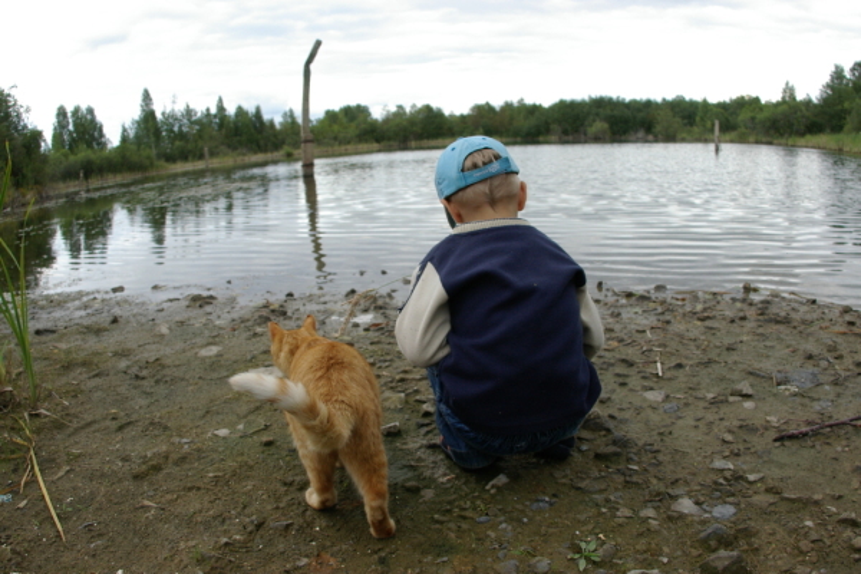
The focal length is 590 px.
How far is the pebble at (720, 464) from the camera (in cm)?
280.6
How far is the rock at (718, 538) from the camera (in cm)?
226.6
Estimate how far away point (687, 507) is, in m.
2.502
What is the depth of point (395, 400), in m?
3.773
